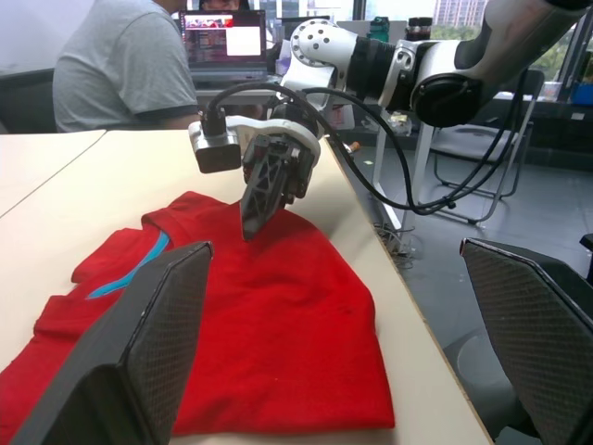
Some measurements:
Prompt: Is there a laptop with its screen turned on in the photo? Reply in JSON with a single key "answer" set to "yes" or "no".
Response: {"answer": "yes"}

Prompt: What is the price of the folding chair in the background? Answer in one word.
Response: Unknown

Prompt: From where the camera is, is the spot at (152, 213) the more distant one compared to the spot at (364, 375)?
Response: Yes.

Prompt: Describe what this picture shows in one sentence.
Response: A robot arm with a black gripper reaches down to a red garment lying on a pale table, with a person in a grey shirt and a laptop in the background.

